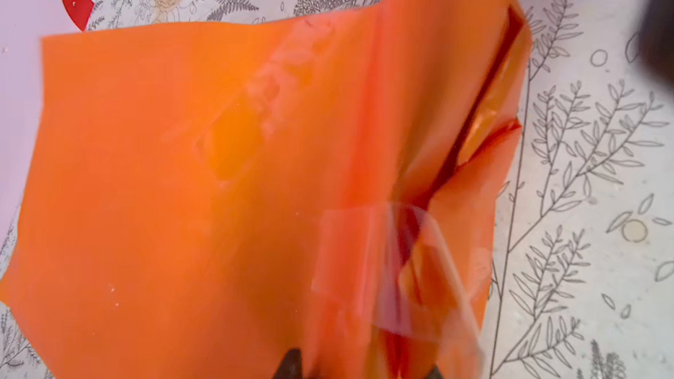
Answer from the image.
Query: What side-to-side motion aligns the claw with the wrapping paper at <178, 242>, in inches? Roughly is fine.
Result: 2 in left.
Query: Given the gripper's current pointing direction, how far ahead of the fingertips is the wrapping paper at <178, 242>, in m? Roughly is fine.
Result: Roughly 0.03 m.
